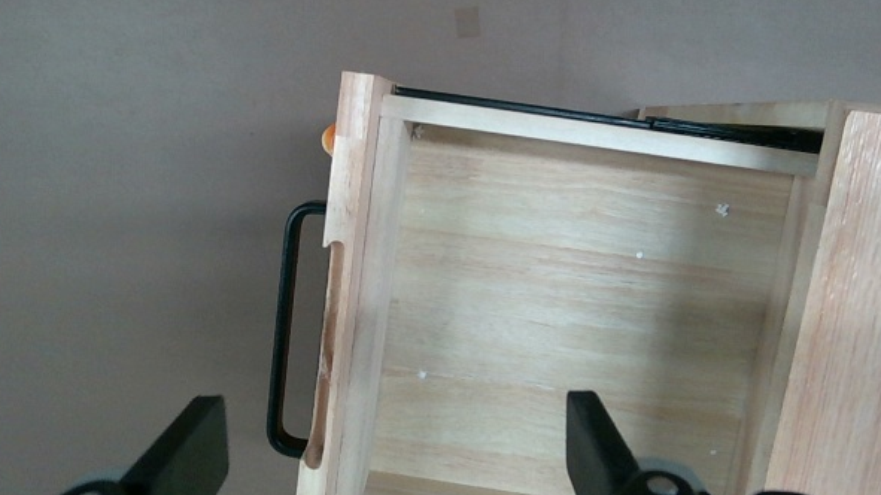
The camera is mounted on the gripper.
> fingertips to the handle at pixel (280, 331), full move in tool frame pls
3.3 inches left, 2.7 inches down, 7.5 inches forward
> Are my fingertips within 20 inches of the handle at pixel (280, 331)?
yes
